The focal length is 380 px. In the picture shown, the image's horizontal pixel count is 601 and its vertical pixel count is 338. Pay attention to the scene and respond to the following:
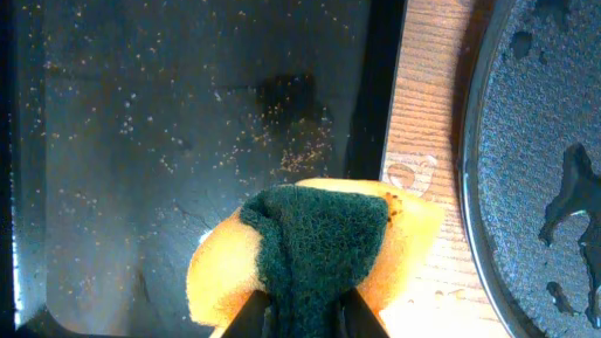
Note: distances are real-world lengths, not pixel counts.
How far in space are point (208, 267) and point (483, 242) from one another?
0.536ft

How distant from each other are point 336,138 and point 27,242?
17.2cm

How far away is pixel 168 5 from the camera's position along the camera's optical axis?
183 millimetres

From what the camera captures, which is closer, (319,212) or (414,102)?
(319,212)

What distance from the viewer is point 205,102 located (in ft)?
0.63

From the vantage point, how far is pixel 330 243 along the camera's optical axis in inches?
3.45

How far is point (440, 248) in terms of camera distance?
0.720 ft

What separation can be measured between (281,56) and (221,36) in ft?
0.10

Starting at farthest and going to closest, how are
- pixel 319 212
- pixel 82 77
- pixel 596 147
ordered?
1. pixel 596 147
2. pixel 82 77
3. pixel 319 212

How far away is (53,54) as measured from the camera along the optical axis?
18.4cm

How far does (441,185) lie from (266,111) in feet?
0.34

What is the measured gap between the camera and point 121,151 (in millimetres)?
195

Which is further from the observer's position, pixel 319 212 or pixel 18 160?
pixel 18 160

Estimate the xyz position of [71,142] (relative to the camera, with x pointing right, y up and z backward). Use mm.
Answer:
(-116, 14, -193)

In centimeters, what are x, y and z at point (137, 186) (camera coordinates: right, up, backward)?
(-8.5, -0.9, -19.9)

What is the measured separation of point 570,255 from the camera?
21.9cm

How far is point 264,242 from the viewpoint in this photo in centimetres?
9.0

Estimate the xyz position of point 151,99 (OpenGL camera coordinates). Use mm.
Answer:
(-75, 35, -191)

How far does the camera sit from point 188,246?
8.15 inches

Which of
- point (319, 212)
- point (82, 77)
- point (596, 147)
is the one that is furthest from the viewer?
point (596, 147)

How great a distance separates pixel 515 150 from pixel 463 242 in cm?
5.9

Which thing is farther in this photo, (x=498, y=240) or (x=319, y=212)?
(x=498, y=240)

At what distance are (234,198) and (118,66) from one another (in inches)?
3.45
